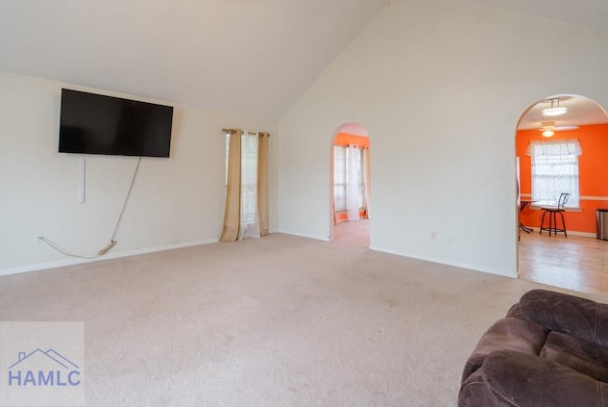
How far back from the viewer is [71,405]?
5.24 feet

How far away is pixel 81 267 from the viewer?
402 cm

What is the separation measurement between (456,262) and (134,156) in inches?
194

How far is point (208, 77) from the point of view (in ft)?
15.5

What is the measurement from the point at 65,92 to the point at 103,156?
2.96ft

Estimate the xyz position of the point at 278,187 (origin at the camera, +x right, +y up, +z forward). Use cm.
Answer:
(-57, 36, 665)

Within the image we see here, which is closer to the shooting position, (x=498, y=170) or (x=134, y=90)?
(x=498, y=170)

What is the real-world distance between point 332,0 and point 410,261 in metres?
3.84

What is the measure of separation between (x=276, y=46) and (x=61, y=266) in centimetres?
433

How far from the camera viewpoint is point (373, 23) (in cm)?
485

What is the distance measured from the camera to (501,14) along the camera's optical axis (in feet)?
11.8

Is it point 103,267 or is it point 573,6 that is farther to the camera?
point 103,267

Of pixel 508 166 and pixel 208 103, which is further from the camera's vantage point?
pixel 208 103

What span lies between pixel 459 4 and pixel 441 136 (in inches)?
65.7

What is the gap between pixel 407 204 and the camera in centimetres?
459

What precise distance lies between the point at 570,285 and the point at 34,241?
6.46 m

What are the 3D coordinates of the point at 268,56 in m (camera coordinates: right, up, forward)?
(-0.56, 2.31, 4.77)

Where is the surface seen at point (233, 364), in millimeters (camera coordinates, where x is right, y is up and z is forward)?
(-450, -1030, 1947)

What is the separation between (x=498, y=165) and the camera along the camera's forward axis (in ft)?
12.2

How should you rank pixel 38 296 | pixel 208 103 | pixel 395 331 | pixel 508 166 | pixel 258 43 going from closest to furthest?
pixel 395 331 < pixel 38 296 < pixel 508 166 < pixel 258 43 < pixel 208 103

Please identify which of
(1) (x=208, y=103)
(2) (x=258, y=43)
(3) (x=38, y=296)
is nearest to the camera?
(3) (x=38, y=296)

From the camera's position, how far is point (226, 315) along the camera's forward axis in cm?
266

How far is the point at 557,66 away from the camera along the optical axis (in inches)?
129
